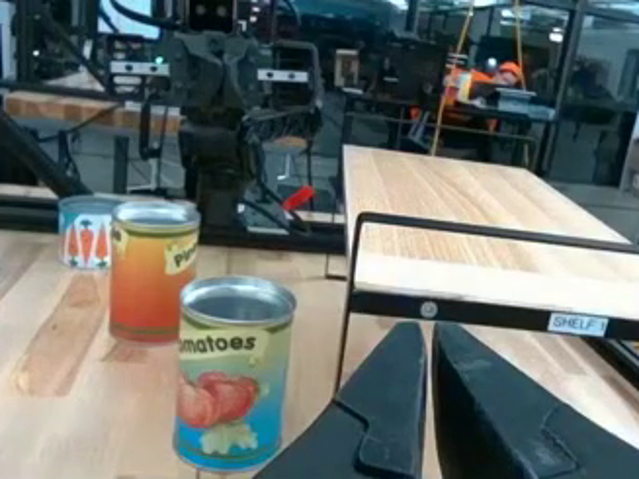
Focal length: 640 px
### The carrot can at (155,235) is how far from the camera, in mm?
469

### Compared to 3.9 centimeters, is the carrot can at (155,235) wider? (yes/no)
yes

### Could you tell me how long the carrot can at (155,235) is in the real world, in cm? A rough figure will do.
11

